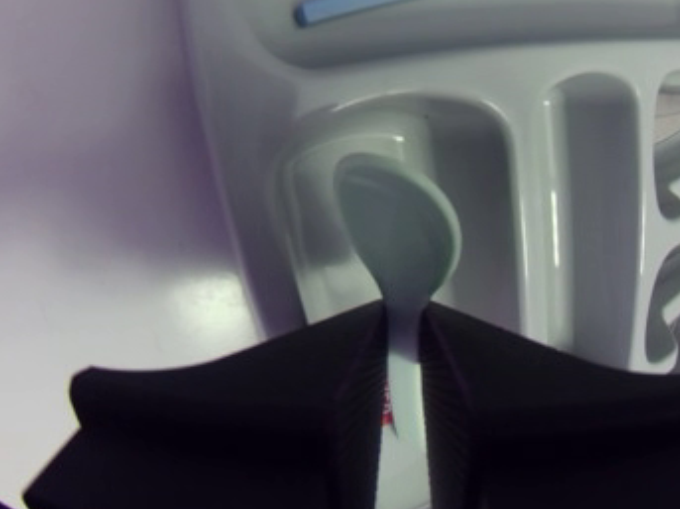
How far is the organizer at (240, 94) from where the picture was taken? Round it.
3 inches.
How far apart are the spot at (203, 189) and the spot at (399, 20) in real space, point to point? Round it.
3 inches.
From the organizer at (240, 94), how far is the spot at (102, 351)? Round it.
4 inches.
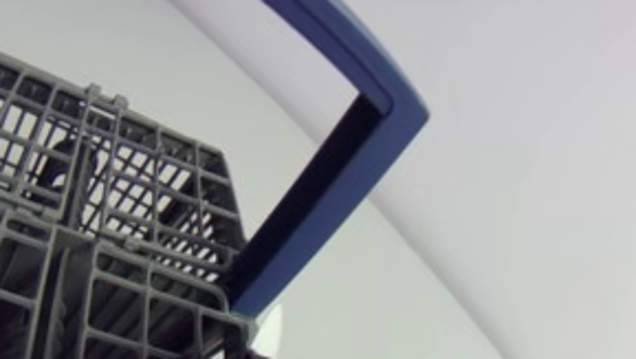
How far is the spot at (69, 186) from where the picture was taken? Round it.
6 inches.
How far apart are the spot at (443, 126) and the spot at (452, 272) in real space, point to point? Round it.
7 inches.
From the spot at (428, 137), how far is the spot at (91, 69)? Round it.
15 inches.
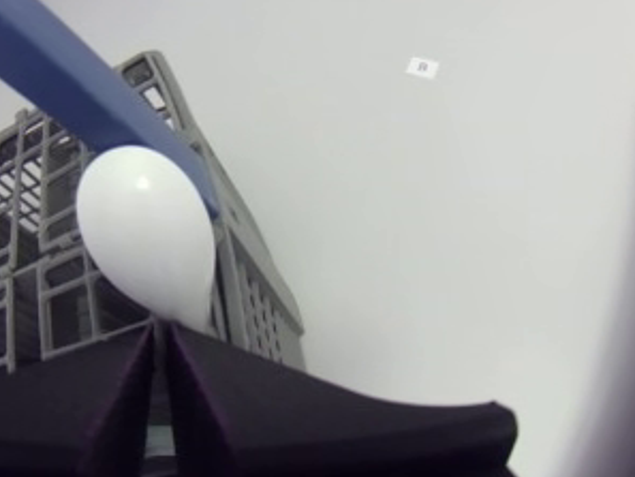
How far is the spot at (289, 13) from where the picture was taken? Round it.
13 inches.
How far apart are the spot at (197, 71) and the spot at (390, 142) in real space, point to point? Round it.
6 inches.
From the spot at (289, 13), how far is the spot at (507, 247)? Round it.
9 inches.
